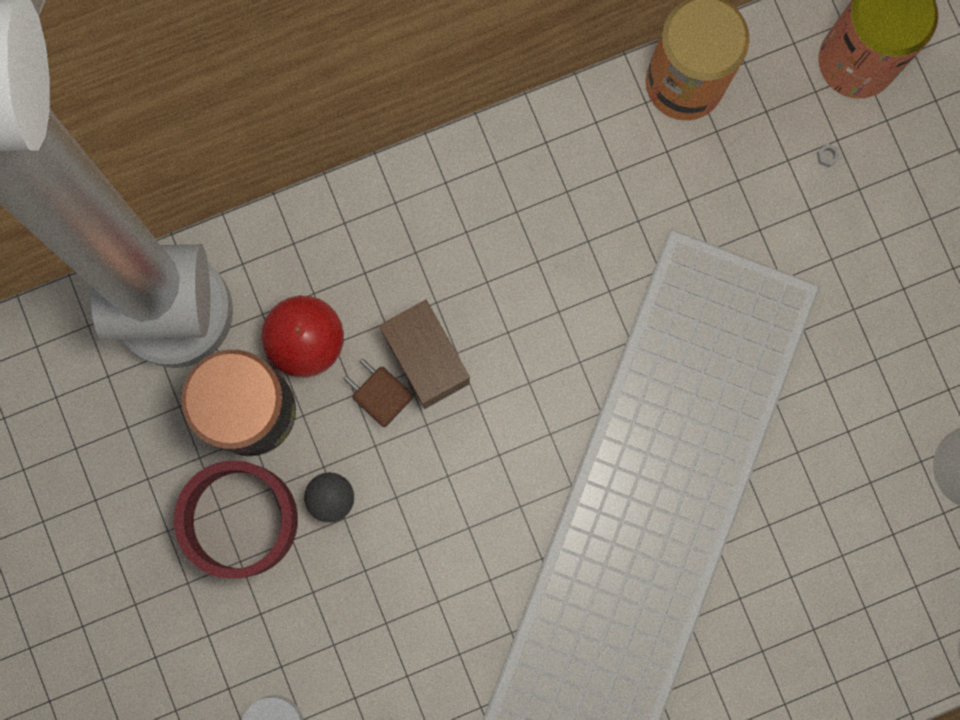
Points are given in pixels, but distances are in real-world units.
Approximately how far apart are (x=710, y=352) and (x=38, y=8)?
2.205 feet

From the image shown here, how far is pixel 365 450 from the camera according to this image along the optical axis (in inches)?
50.06

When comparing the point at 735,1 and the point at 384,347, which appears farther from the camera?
the point at 735,1

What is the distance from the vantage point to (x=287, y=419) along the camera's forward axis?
4.011 ft

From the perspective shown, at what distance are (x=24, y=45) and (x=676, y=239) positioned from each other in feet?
2.228

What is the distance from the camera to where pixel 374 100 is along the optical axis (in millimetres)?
2209

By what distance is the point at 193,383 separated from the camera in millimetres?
1166

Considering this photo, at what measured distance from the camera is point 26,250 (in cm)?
218.0

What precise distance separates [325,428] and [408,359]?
0.333 feet

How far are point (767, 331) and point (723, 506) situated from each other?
14.6 cm

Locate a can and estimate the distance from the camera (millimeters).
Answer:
(238, 403), 1165 millimeters

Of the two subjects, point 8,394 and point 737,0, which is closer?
point 8,394

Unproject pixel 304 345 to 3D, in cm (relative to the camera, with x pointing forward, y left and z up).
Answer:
(122.2, 13.6, 1.1)

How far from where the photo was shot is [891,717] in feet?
4.102

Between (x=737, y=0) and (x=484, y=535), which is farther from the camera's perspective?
(x=737, y=0)

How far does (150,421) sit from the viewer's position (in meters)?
1.273

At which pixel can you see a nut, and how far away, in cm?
(832, 151), 130.0 cm

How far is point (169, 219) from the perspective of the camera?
2.187m

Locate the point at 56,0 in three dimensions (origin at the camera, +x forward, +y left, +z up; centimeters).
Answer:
(222.2, 59.6, 50.6)
